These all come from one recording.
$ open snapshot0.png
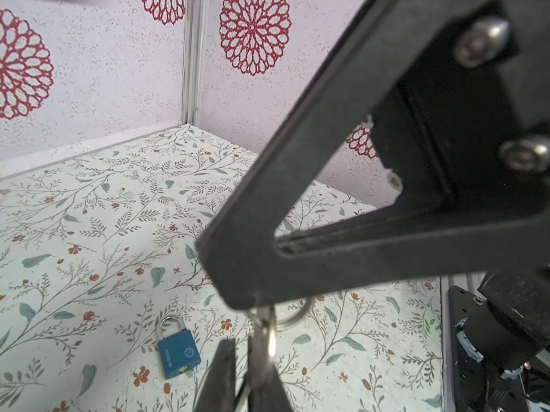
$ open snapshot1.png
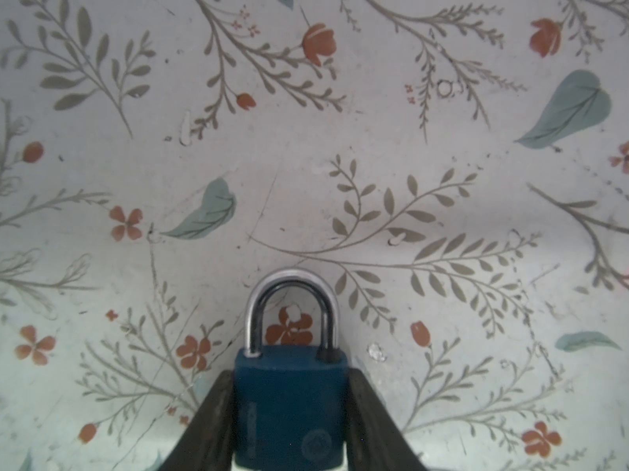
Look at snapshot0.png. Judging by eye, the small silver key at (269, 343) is 80mm from the camera.
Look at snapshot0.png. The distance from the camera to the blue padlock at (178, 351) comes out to 282mm.
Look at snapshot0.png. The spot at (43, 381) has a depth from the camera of 238mm.
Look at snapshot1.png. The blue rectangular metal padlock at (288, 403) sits 81mm from the camera.
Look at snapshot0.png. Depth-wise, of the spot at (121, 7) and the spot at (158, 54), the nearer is the spot at (121, 7).
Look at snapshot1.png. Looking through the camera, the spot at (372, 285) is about 98mm away.
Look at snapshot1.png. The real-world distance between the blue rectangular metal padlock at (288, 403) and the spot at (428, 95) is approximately 106mm.
